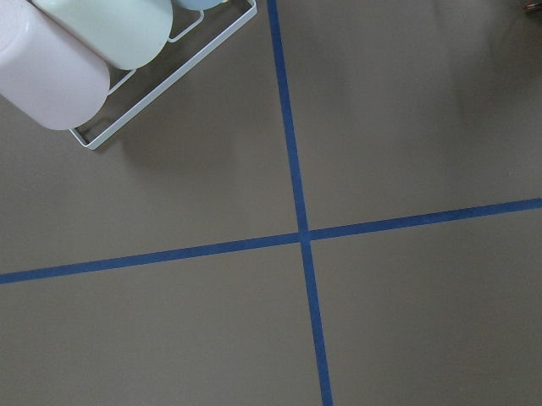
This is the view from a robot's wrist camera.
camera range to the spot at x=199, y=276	0.39 meters
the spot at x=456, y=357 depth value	0.37 meters
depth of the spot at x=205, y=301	0.39 meters
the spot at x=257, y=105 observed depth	0.40 meters
